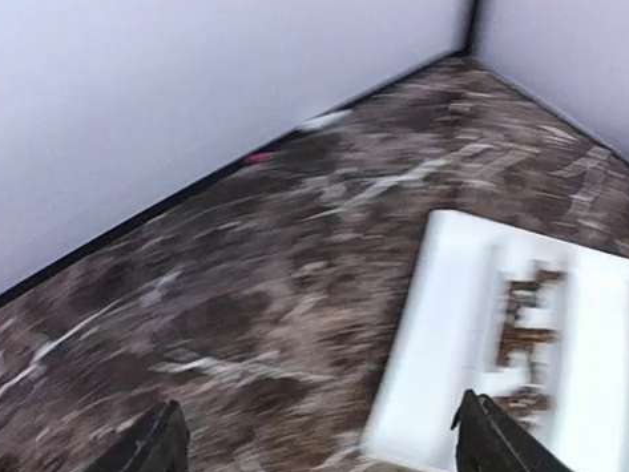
Which horizontal and vertical shift centers the end effector on the white tray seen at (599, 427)? 26.9 cm to the right and 25.9 cm down
gripper pushed 6 cm where it points... still short of the white tray? (Y/N) Y
